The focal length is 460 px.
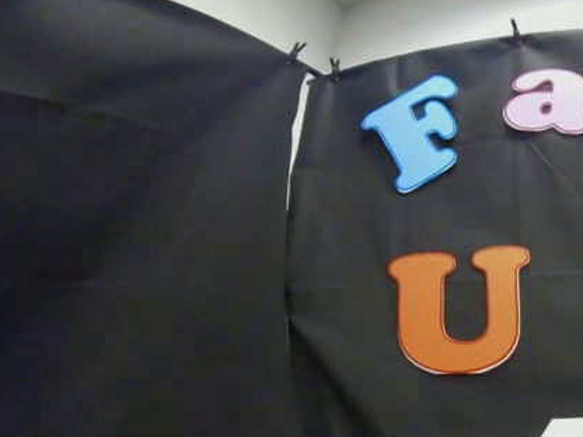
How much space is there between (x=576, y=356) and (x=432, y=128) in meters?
0.682

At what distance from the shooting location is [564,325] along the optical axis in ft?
2.284

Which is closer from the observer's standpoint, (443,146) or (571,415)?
(571,415)

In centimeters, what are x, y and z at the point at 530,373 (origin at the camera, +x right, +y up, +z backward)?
(43.5, -32.7, -69.6)

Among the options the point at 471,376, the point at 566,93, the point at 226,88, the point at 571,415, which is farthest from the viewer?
the point at 226,88

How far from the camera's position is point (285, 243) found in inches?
42.05

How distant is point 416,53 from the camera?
3.784 ft

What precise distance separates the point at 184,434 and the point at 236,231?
47.6cm

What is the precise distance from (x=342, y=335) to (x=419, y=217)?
33.3 centimetres

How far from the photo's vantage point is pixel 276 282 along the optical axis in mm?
1015

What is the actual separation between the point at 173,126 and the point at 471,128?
68.2 cm

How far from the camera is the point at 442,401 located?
76.9 cm

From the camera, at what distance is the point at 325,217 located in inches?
41.93

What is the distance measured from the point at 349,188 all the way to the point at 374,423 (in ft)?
1.997

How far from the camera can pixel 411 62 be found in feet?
3.782

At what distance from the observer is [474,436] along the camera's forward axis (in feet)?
2.318

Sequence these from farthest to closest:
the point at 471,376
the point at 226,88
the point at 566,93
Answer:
the point at 226,88
the point at 566,93
the point at 471,376

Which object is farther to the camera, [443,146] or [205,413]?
[443,146]

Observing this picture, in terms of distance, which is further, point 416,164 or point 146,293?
point 416,164

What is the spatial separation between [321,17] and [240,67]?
3.111ft

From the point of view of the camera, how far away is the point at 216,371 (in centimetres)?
86.0

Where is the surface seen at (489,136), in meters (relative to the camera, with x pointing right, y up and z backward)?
(0.425, 0.225, -0.943)

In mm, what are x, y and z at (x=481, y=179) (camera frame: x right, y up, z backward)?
(402, 104, -916)
